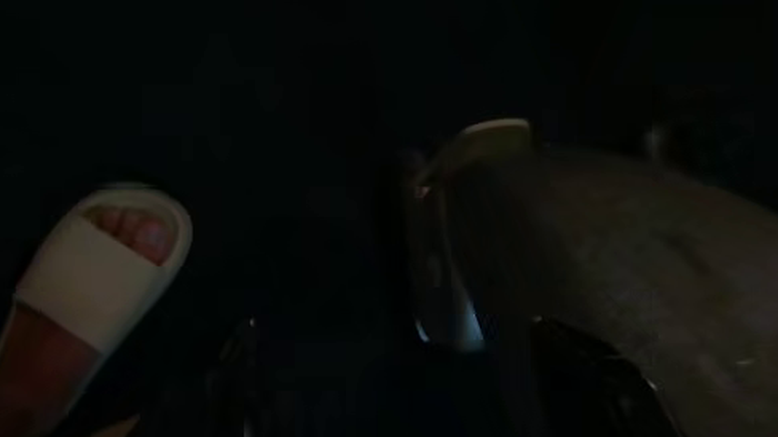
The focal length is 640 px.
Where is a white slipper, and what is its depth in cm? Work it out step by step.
Location: (85, 279)
Endpoints: (32, 262), (126, 332)
Size in pixels = √((126 - 32)² + (332 - 262)²) = 117 px
Real size ≈ 9.4 cm
Distance = focal length × real size / size in pixels = 640 × 9.4 / 117 = 51.4 cm
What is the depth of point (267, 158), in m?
0.539
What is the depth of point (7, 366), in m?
0.512
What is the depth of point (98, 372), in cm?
54.6
